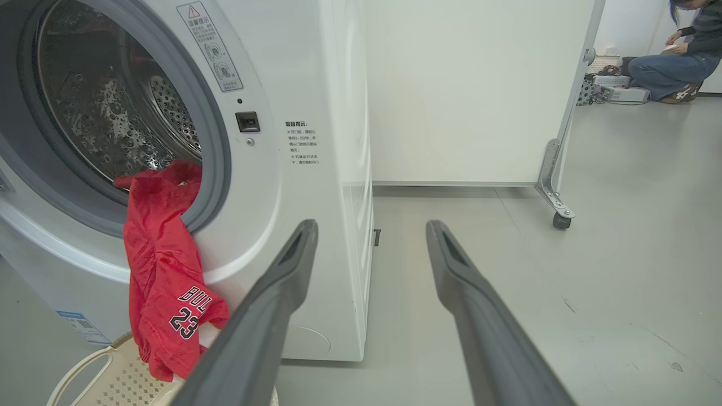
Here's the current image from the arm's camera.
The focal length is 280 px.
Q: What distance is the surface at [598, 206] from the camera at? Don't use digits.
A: ninety-five centimetres
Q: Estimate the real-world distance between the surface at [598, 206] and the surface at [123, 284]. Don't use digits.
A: one hundred thirty-four centimetres
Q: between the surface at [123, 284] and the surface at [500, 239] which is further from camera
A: the surface at [500, 239]
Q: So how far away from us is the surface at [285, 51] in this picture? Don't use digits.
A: twenty-four centimetres
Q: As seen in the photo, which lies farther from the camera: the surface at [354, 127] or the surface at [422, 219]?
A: the surface at [422, 219]
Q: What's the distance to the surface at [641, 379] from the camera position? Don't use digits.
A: forty-seven centimetres
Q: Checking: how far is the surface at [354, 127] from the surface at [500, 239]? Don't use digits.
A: sixty-five centimetres
